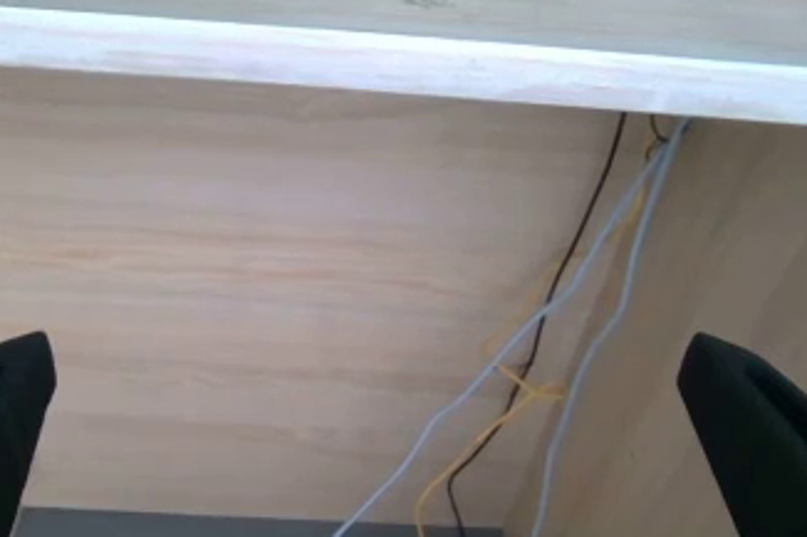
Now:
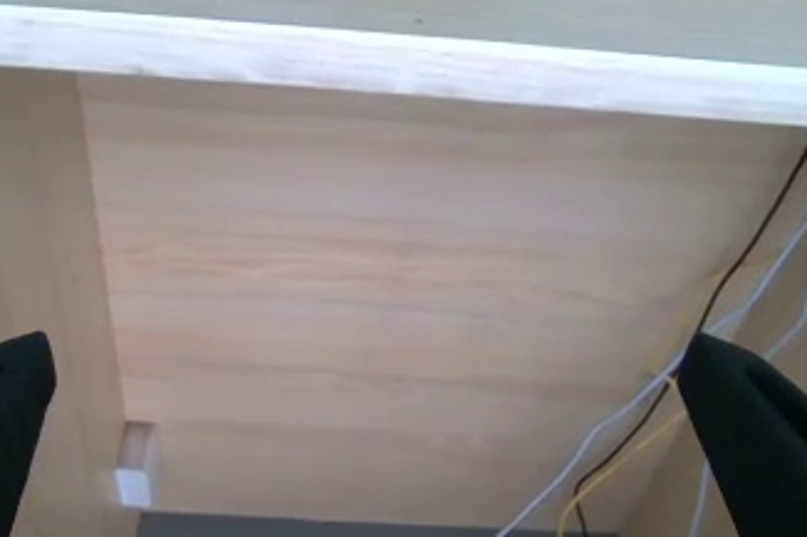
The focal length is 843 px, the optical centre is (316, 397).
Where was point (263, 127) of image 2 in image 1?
[77, 116]
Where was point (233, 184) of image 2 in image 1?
[58, 174]
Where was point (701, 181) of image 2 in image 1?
[521, 170]
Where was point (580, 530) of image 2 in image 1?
[454, 525]
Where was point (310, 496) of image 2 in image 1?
[188, 490]
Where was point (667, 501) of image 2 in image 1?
[534, 494]
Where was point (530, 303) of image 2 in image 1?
[373, 293]
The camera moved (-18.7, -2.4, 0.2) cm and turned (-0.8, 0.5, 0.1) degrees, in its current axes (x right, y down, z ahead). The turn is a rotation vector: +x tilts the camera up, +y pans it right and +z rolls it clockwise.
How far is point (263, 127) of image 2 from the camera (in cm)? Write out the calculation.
In image 1: (77, 116)
Lens distortion: small
Without the rotation = (77, 116) rotated by (0.8, -0.5, -0.1) degrees = (67, 103)
Shift in x = 67 - 263 = -196 px
Pixels from centre = 67 - 316 = -249 px
Depth = (focal length · move right - pixels from centre · move ahead) / shift = (843 · (-18.7) - (-249) · 0.2) / (-196) = (-15764.1 - (-49.8)) / (-196) = -15714.3 / (-196) = 80.2 cm
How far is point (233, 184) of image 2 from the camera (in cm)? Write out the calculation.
In image 1: (58, 174)
Lens distortion: small
Without the rotation = (58, 174) rotated by (0.8, -0.5, -0.1) degrees = (49, 161)
Shift in x = 49 - 233 = -184 px
Pixels from centre = 49 - 316 = -267 px
Depth = (focal length · move right - pixels from centre · move ahead) / shift = (843 · (-18.7) - (-267) · 0.2) / (-184) = (-15764.1 - (-53.4)) / (-184) = -15710.7 / (-184) = 85.4 cm
